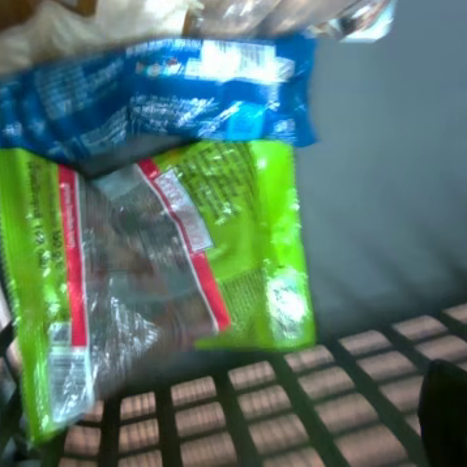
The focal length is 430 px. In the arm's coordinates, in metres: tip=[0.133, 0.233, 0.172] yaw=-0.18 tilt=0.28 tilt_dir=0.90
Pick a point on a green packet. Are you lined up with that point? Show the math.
Green packet: pixel (162, 279)
Spot straight below the gripper: (154, 248)
Offset right in the picture ~ 0.004 m
Offset up in the picture ~ -0.017 m
Picture right, in the arm's axes = (cos(yaw), sin(yaw)) = (cos(-0.18), sin(-0.18)) = (0.984, -0.179)
Picture up, in the arm's axes = (-sin(yaw), cos(yaw)) = (0.179, 0.984)
Move = offset right * picture right + offset up * picture up = 0.004 * (0.984, -0.179) + (-0.017) * (0.179, 0.984) = (0.001, -0.017) m
Target = tip + move = (0.133, 0.233) + (0.001, -0.017) = (0.134, 0.216) m
Distance to move = sqrt(0.001**2 + (-0.017)**2) = 0.017 m
Lined up (within 0.02 m)? 0.017 < 0.02, so yes
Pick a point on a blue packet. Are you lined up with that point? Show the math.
Blue packet: pixel (150, 108)
Spot straight below the gripper: (154, 248)
Offset right in the picture ~ -0.002 m
Offset up in the picture ~ 0.070 m
Picture right, in the arm's axes = (cos(yaw), sin(yaw)) = (cos(-0.18), sin(-0.18)) = (0.984, -0.179)
Picture up, in the arm's axes = (-sin(yaw), cos(yaw)) = (0.179, 0.984)
Move = offset right * picture right + offset up * picture up = -0.002 * (0.984, -0.179) + 0.070 * (0.179, 0.984) = (0.011, 0.069) m
Target = tip + move = (0.133, 0.233) + (0.011, 0.069) = (0.144, 0.302) m
Distance to move = sqrt(0.011**2 + 0.069**2) = 0.070 m
Lined up (within 0.02 m)? 0.070 >= 0.02, so no
